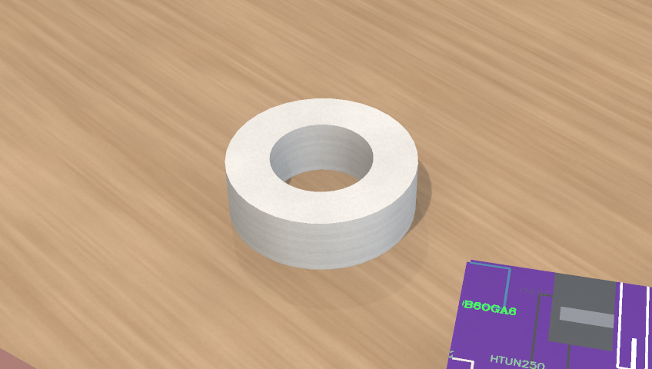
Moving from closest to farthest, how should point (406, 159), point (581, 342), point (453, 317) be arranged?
1. point (581, 342)
2. point (453, 317)
3. point (406, 159)

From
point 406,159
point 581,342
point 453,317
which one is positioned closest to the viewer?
point 581,342

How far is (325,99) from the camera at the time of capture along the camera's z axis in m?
0.371

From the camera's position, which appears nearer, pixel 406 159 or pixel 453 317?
pixel 453 317

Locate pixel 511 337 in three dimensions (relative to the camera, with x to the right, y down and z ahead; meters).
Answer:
(0.047, 0.038, 0.285)

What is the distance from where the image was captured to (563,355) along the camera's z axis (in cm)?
28.1

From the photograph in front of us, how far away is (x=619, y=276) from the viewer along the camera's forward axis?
13.24 inches

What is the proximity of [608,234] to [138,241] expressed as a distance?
0.145 meters

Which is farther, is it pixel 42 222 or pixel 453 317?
pixel 42 222

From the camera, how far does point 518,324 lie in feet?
0.947

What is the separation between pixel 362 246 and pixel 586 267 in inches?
2.65

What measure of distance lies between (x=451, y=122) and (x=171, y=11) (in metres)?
0.126

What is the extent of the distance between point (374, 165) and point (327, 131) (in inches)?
0.98

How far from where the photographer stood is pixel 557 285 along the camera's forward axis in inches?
11.75

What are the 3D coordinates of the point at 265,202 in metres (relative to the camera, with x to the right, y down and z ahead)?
(-0.018, 0.005, 0.334)

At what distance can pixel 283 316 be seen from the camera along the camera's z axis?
1.070ft

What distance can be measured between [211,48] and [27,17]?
0.252ft

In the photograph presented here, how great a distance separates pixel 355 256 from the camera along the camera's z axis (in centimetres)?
33.8

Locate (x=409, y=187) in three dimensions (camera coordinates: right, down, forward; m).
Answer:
(0.025, 0.001, 0.339)

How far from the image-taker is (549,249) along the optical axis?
34.5 cm

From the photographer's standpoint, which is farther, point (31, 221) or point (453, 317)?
point (31, 221)

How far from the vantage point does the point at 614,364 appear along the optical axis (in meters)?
0.279

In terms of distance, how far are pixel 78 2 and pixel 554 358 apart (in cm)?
25.7
